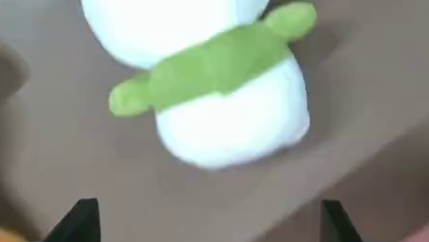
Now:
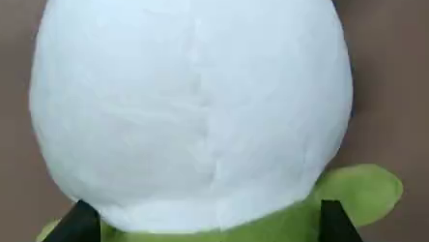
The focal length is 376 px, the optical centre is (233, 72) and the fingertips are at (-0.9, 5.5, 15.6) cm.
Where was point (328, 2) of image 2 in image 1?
out of view
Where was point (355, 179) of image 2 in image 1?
[283, 11]
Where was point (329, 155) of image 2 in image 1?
out of view
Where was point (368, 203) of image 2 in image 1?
[292, 21]
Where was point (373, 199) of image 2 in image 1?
[295, 18]
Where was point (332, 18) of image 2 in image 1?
out of view
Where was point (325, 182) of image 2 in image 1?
[266, 17]
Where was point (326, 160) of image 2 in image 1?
[261, 2]
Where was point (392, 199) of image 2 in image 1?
[311, 19]
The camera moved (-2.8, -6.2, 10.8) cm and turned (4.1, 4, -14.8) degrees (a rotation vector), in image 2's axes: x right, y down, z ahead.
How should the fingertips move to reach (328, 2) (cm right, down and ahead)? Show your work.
Match in image 1: out of view, so can't triangulate
Estimated depth ≈ 14.4 cm
Right of the camera = (x - centre x) × depth / focal length = (328 - 233) × 14.4 / 376 = 3.6 cm
Down from the camera = (y - centre y) × depth / focal length = (2 - 72) × 14.4 / 376 = -2.7 cm
From the fingertips = (right, down, depth) - fingertips = (3.6, -2.7, 14.4) - (-0.9, 5.5, 15.6) = (4.5, -8.2, -1.2) cm
Between the fingers? no
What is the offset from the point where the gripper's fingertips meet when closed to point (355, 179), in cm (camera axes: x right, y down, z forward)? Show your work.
Match in image 1: (283, 11)
Lens distortion: small
Without the rotation = (283, 11) rotated by (-4.1, -4, 14.8) degrees = (267, 50)
Shift in y = 50 - 179 = -129 px
Pixels from centre = 50 - 72 = -22 px
Depth = (focal length × move down - pixels from centre × move ahead) / shift = (376 × (-6.2) - (-22) × 10.8) / (-129) = (-2331.2 - (-237.6)) / (-129) = -2093.6 / (-129) = 16.2 cm
Right of the camera = (x - centre x) × depth / focal length = (355 - 233) × 16.2 / 376 = 5.3 cm
Down from the camera = (y - centre y) × depth / focal length = (179 - 72) × 16.2 / 376 = 4.6 cm
From the fingertips = (right, down, depth) - fingertips = (5.3, 4.6, 16.2) - (-0.9, 5.5, 15.6) = (6.2, -0.9, 0.6) cm
Between the fingers? no
